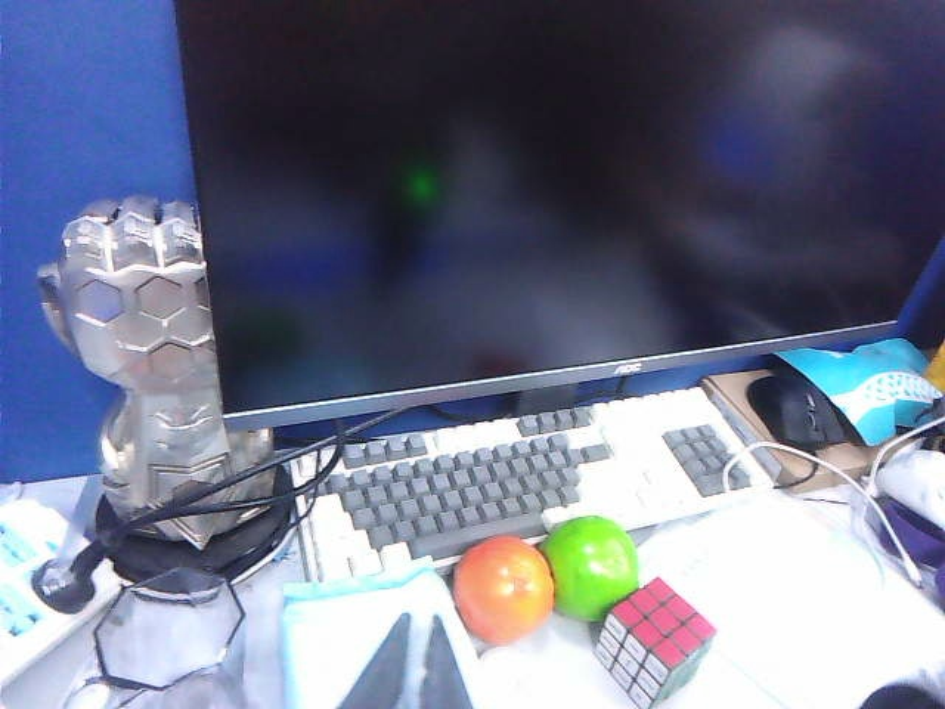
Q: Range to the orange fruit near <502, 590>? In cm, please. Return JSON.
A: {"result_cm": 48.0}
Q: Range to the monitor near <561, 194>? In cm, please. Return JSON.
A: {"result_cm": 41.4}
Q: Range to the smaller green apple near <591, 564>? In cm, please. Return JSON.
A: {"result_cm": 50.3}
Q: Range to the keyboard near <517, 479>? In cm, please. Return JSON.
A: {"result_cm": 60.1}
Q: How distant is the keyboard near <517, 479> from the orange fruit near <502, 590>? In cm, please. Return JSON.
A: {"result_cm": 13.5}
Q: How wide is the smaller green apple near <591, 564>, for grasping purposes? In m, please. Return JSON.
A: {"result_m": 0.066}
